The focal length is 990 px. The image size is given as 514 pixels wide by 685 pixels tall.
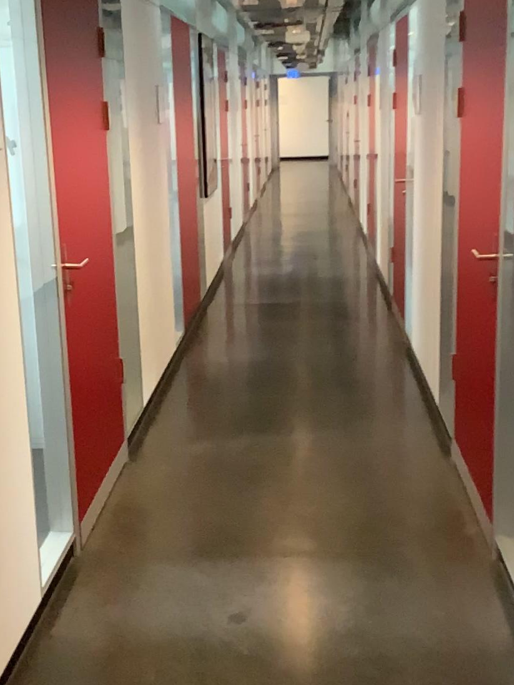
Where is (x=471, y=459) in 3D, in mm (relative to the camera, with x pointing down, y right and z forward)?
(478, 877, 4113)

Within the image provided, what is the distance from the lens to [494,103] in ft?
11.8

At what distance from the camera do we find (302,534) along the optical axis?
3.78m

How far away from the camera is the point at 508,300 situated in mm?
3246

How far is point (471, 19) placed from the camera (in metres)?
3.75

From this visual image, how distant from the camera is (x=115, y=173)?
4.50 meters

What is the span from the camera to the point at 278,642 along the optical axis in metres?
3.05

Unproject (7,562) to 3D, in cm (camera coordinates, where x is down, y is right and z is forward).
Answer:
(63, -72, 286)

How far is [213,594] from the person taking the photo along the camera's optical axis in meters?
3.34

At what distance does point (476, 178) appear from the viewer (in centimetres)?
390

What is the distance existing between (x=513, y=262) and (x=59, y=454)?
1.67 meters

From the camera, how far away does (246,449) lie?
4706mm

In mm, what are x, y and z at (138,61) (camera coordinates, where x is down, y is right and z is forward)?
(-1388, -584, 4865)

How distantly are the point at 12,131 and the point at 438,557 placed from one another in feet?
6.78
